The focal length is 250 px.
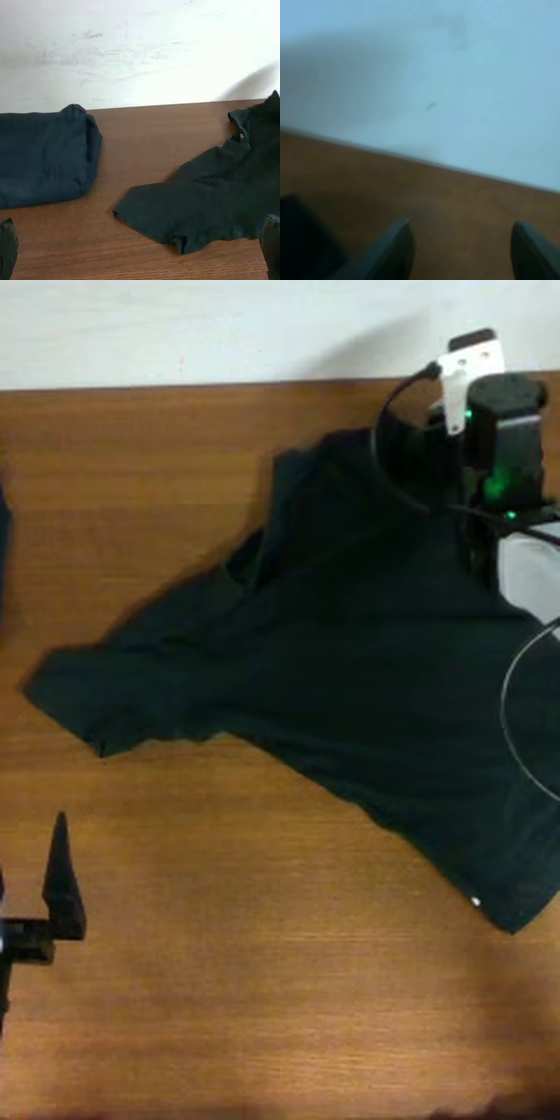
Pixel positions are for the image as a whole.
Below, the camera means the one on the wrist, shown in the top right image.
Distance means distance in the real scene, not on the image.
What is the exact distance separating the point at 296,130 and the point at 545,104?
15.8 cm

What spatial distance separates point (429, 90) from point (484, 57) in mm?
34

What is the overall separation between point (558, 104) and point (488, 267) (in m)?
0.103

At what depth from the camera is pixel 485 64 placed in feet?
0.396

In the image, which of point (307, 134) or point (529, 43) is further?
point (307, 134)

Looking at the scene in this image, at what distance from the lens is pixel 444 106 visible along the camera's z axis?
142 millimetres

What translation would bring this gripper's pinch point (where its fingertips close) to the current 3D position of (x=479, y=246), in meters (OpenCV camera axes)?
(0.022, 0.032, 0.059)

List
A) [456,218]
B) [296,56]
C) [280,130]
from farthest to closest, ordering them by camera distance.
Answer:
[280,130]
[456,218]
[296,56]

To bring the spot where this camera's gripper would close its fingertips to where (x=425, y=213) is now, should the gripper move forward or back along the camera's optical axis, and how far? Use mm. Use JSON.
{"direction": "forward", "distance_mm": 68}

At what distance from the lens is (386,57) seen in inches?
5.07

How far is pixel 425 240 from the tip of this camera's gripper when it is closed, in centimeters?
6.4

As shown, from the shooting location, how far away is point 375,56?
0.130 meters

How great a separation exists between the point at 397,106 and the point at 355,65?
3.1 cm

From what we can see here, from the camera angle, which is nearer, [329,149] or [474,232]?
[474,232]

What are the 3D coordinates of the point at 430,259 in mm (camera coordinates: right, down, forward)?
(6, 68, 144)

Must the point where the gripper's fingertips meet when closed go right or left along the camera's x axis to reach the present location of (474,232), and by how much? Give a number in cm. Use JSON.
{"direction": "right", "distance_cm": 2.0}

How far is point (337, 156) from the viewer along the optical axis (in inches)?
7.00

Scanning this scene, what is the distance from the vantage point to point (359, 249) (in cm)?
14.3

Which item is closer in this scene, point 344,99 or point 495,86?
point 495,86

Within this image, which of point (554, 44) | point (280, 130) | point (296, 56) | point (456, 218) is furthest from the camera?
point (280, 130)

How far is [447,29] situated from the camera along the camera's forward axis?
0.114 m

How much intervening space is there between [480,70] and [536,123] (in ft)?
0.160

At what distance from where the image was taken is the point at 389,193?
167 millimetres

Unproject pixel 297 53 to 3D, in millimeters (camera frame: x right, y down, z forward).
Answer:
(-60, -44, 137)

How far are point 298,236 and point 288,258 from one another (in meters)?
0.011

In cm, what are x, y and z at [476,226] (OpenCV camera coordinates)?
(3.7, 5.6, 16.0)

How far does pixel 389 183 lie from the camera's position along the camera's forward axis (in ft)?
0.563
